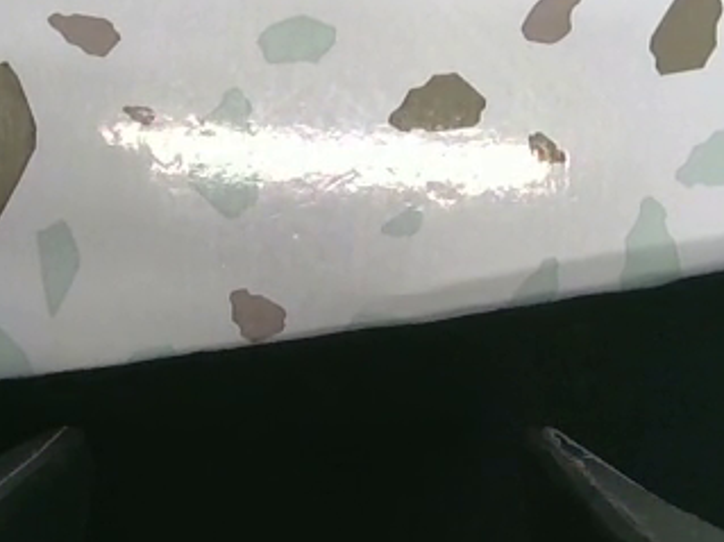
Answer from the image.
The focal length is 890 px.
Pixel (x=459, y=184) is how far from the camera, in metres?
About 0.170 m
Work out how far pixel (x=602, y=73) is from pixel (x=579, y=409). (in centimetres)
About 6.7 cm
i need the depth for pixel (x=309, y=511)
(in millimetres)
About 163 mm
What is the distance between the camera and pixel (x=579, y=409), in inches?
About 7.0 in
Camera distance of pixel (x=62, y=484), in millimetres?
About 131 mm
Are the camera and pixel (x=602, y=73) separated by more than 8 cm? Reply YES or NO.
YES
